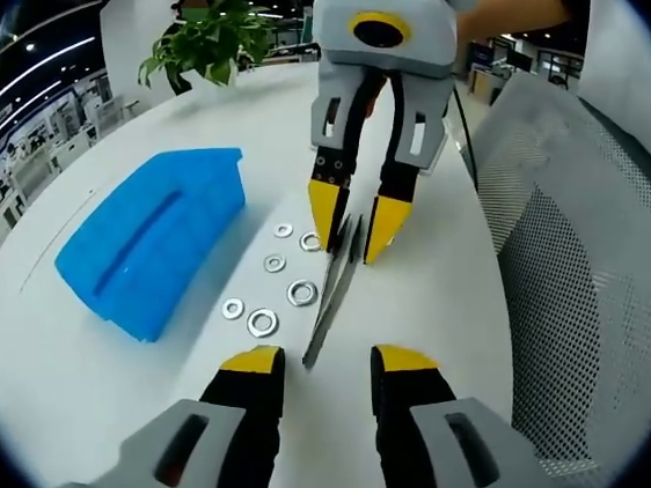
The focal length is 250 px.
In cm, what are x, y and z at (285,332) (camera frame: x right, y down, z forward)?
(-2.3, 5.2, 13.5)

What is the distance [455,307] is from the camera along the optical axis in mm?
140

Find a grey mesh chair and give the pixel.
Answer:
(576, 250)

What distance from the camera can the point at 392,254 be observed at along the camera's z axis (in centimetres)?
17.3

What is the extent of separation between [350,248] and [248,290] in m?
0.079

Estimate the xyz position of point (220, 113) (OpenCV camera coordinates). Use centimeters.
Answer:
(-24.8, -30.6, 47.9)

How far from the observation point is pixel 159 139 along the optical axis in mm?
415

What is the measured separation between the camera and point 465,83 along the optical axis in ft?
14.168

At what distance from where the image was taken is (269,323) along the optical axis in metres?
0.140

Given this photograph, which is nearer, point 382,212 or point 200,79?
point 382,212

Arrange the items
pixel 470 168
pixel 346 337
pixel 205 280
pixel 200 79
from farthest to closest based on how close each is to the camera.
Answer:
pixel 200 79 > pixel 470 168 > pixel 205 280 > pixel 346 337

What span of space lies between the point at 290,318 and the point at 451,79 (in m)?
0.176

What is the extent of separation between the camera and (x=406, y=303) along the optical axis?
0.477 ft

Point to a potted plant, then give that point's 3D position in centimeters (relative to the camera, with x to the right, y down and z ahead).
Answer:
(211, 46), at (-28.5, -48.9, 40.7)

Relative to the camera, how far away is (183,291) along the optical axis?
15.2cm

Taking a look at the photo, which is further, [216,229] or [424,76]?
[216,229]

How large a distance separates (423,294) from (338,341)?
6.4 cm

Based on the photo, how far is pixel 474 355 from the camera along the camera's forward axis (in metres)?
0.116

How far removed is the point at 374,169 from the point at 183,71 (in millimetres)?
651
